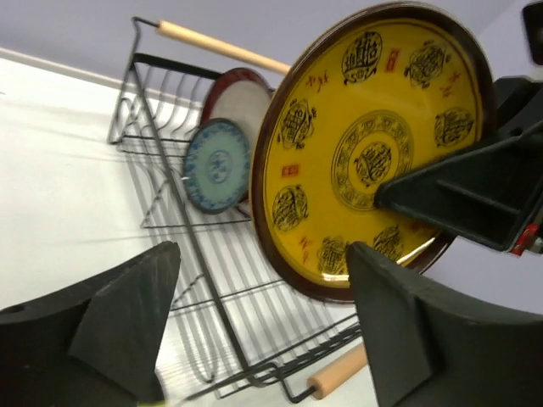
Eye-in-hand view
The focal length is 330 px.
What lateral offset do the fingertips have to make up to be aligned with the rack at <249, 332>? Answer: left by 2.8 centimetres
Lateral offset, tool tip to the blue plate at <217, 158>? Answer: left by 8.2 centimetres
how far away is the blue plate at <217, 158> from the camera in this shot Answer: roughly 52.1 centimetres
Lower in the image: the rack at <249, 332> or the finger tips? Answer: the rack at <249, 332>
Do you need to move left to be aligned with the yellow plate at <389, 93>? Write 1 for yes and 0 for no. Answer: 0
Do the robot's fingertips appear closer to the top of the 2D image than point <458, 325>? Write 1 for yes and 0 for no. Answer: 1
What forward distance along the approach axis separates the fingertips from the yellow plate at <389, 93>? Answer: roughly 6.8 centimetres
